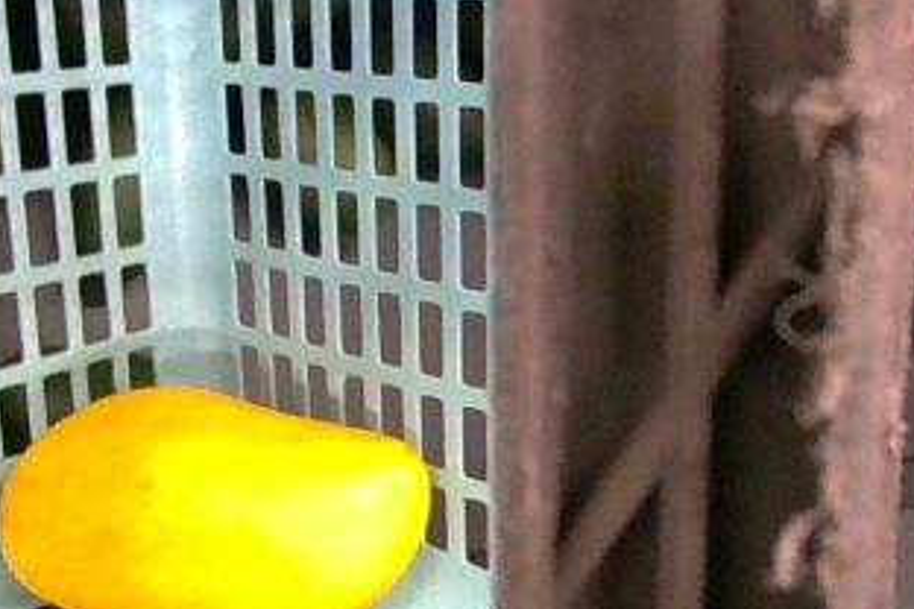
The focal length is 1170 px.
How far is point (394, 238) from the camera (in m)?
0.31
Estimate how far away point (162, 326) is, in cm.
34.9
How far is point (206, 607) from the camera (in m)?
0.29
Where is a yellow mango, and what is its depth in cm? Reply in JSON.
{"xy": [215, 516], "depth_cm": 29.0}
